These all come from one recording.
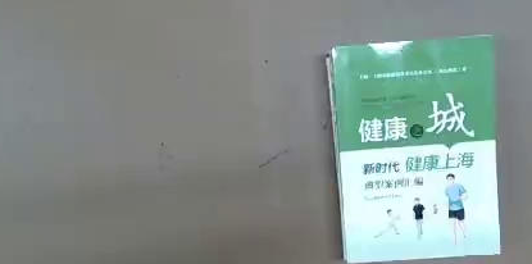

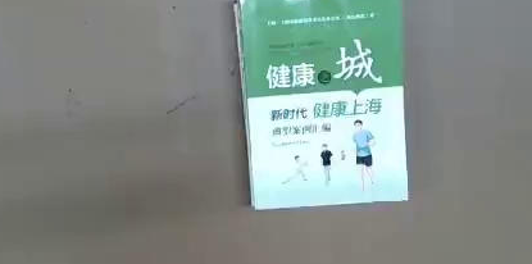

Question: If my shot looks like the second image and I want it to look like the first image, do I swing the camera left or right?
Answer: left

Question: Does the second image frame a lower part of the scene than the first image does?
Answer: yes

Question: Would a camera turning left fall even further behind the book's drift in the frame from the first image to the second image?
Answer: no

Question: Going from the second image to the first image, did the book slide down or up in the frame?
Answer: down

